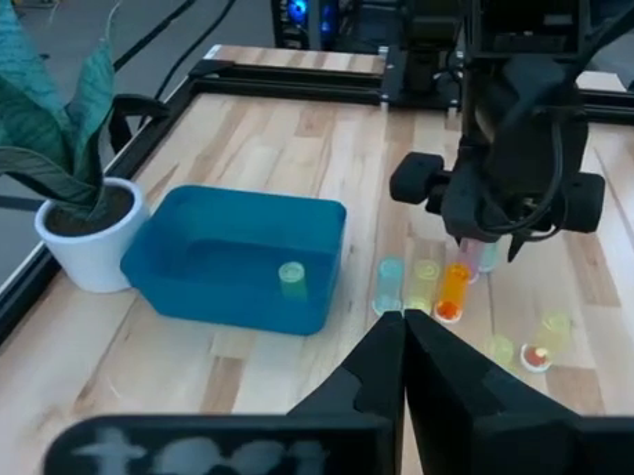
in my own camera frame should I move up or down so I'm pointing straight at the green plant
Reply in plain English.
Up, in the image.
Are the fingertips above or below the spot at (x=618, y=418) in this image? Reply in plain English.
The fingertips appear above the spot at (x=618, y=418) in the image.
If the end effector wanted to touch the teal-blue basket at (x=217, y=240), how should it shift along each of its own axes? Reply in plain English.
It's 6.9 inches left, 3.9 inches down and 14.5 inches forward in the gripper's frame.
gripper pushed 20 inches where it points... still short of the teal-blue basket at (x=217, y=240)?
no
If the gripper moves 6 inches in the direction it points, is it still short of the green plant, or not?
yes
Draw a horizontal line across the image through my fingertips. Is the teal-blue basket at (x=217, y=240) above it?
Yes.
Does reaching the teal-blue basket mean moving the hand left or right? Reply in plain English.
I'd say left.
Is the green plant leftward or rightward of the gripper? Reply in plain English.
Left, as far as I can tell.
